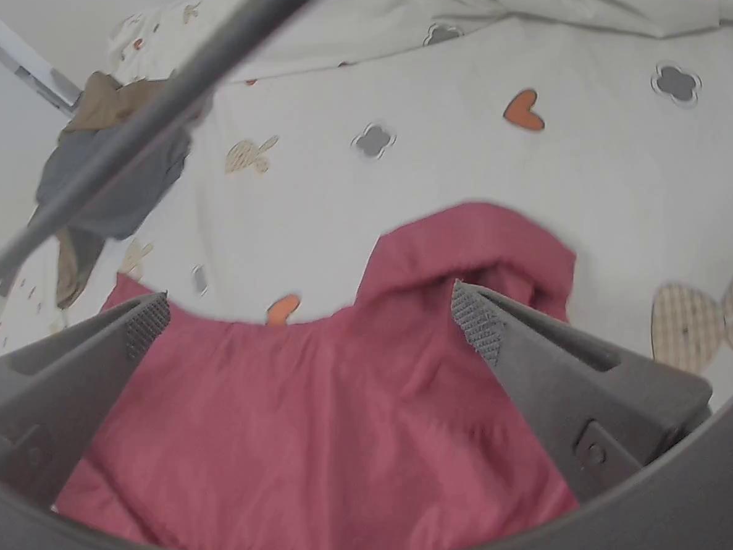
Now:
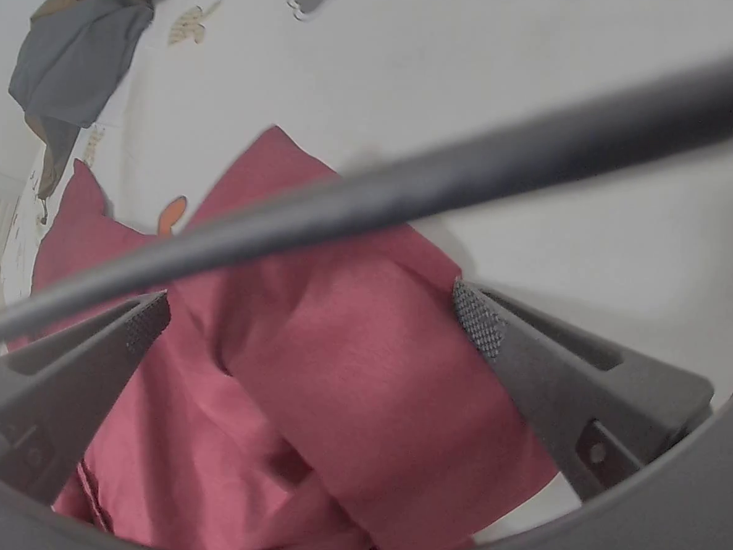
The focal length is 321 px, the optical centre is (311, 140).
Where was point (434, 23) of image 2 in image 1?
[461, 165]
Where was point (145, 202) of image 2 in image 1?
[245, 301]
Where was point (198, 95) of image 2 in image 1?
[281, 215]
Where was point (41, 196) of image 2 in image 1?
[61, 305]
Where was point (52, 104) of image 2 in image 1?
[90, 217]
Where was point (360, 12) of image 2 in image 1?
[411, 158]
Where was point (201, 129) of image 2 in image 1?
[296, 241]
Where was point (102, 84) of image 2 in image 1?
[143, 201]
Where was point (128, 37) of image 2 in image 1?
[169, 160]
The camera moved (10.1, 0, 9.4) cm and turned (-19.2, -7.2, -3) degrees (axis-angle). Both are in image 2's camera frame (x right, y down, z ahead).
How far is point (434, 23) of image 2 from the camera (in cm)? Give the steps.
Match in image 1: (461, 165)
Lens distortion: too large to triangulate
Depth by eye ≈ 13.6 cm
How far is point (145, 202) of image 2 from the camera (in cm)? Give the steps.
Match in image 1: (245, 301)
Lens distortion: too large to triangulate
Depth by eye ≈ 23.6 cm
